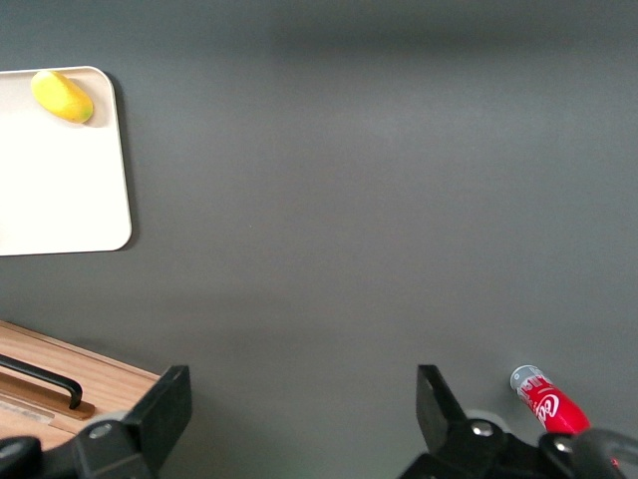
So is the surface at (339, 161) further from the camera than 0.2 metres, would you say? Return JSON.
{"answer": true}
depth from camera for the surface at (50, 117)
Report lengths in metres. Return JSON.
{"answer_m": 0.563}
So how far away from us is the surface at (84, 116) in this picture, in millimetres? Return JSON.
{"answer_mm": 538}
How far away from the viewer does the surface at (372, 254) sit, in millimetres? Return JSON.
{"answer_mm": 583}
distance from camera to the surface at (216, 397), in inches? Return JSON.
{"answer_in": 24.5}
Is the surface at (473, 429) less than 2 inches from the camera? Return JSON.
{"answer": false}
